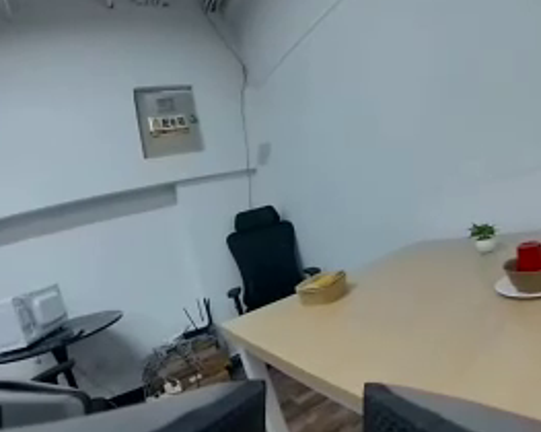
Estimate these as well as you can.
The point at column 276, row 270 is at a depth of 2.32 meters.
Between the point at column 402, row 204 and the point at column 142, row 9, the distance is 2.58 meters.
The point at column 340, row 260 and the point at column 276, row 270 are 0.54 meters apart.
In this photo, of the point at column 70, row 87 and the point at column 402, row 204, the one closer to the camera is the point at column 402, row 204.
